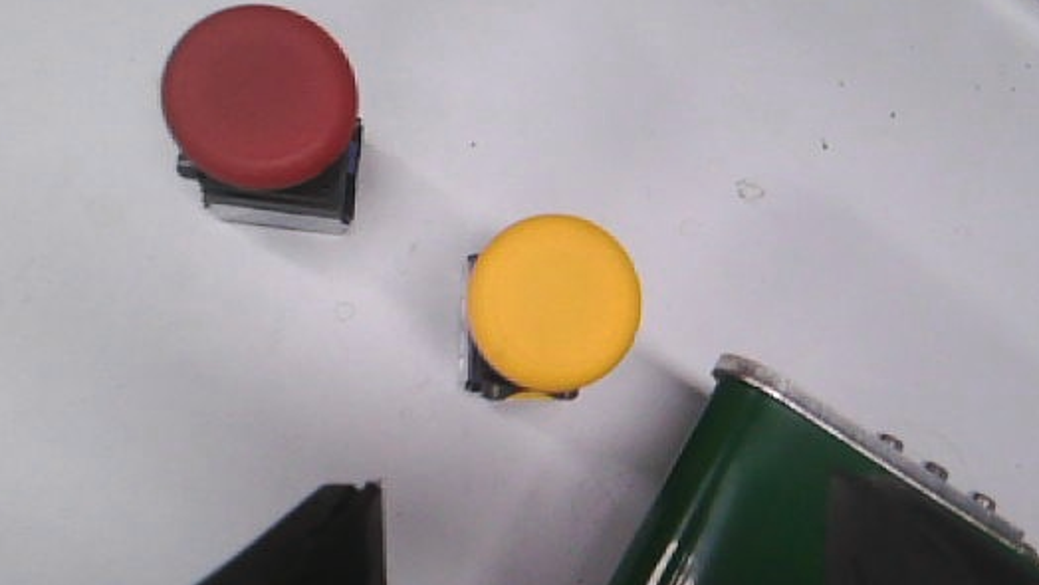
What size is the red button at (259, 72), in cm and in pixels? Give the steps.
True size ≈ 3.8 cm
Opposite edges: (259, 6), (259, 189)
Apparent size = 189 - 6 = 183 px
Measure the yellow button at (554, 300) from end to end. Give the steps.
True size ≈ 3.9 cm
Opposite edges: (554, 215), (554, 391)
Apparent size = 391 - 215 = 176 px
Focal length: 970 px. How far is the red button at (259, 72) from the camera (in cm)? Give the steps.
Distance = focal length × true size / apparent size = 970 × 3.8 / 183 = 20.1 cm
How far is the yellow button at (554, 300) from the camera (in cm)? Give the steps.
Distance = focal length × true size / apparent size = 970 × 3.9 / 176 = 21.5 cm
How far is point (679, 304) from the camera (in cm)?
29.5
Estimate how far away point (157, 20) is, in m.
0.27
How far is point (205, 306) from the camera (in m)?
0.26
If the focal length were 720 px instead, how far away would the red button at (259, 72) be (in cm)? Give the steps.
Distance = focal length × true size / apparent size = 720 × 3.8 / 183 = 15.0 cm
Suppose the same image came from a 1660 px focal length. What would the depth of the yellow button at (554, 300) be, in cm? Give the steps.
Distance = focal length × true size / apparent size = 1660 × 3.9 / 176 = 36.8 cm
